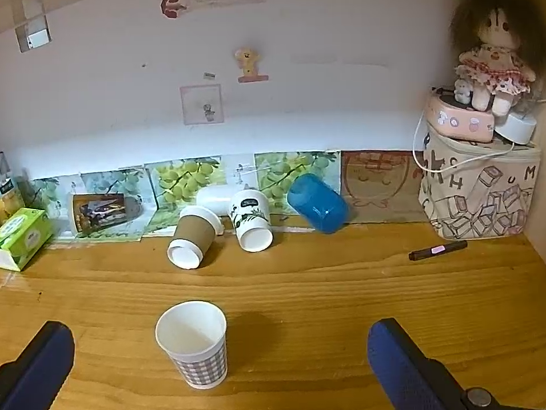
Q1. Camera-relative depth: does the panda-print cup at (250, 212) move closer or farther to get to the grey-and-white checked paper cup at (189, 329)? Return JSON.
A1. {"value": "closer"}

Q2. To end up at the grey-and-white checked paper cup at (189, 329), should the green tissue box at (21, 236) be nudged left or right? Return JSON.
A2. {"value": "right"}

Q3. From the camera's view, to reach the panda-print cup at (250, 212), which way must the green tissue box at (21, 236) travel horizontally? Return JSON.
A3. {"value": "right"}

Q4. Suppose the fingers open to 3 cm. Is the panda-print cup at (250, 212) too wide to slip between them? Return JSON.
A4. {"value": true}

Q5. If the grey-and-white checked paper cup at (189, 329) stays put, does the green tissue box at (21, 236) need a nudge closer to the camera or farther from the camera to meet it? Return JSON.
A5. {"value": "closer"}

Q6. Toward the panda-print cup at (250, 212), does the grey-and-white checked paper cup at (189, 329) need to move up or down in the image? Return JSON.
A6. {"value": "up"}

